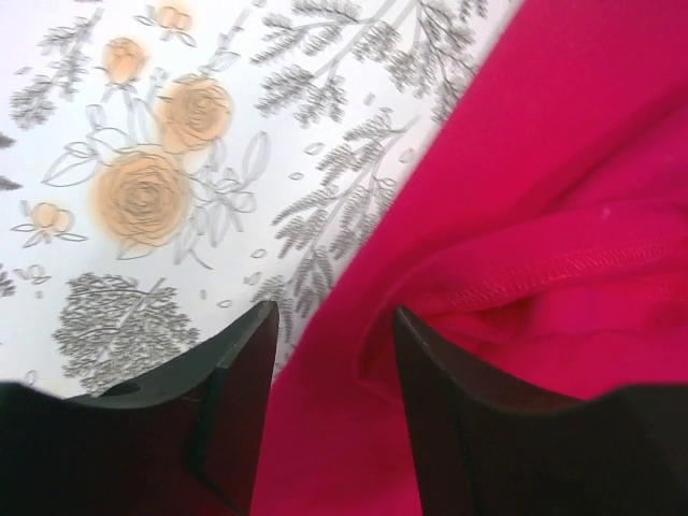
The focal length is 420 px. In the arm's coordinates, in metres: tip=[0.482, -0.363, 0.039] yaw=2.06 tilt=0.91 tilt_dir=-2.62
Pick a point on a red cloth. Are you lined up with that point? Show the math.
Red cloth: pixel (533, 237)
Spot straight below the gripper: (333, 309)
Error right in the image ≈ 0.067 m
Error up in the image ≈ 0.026 m
Image right, in the arm's axes = (cos(yaw), sin(yaw)) = (cos(2.06), sin(2.06)) = (-0.470, 0.883)
Image up, in the arm's axes = (-sin(yaw), cos(yaw)) = (-0.883, -0.470)
Move = error right · image right + error up · image up = 0.067 · (-0.470, 0.883) + 0.026 · (-0.883, -0.470) = (-0.054, 0.047) m
New position = tip + move = (0.482, -0.363) + (-0.054, 0.047) = (0.428, -0.316) m
Distance to move = √((-0.054)² + 0.047²) = 0.072 m
Lined up (within 0.02 m)? 0.072 ≥ 0.02, so no
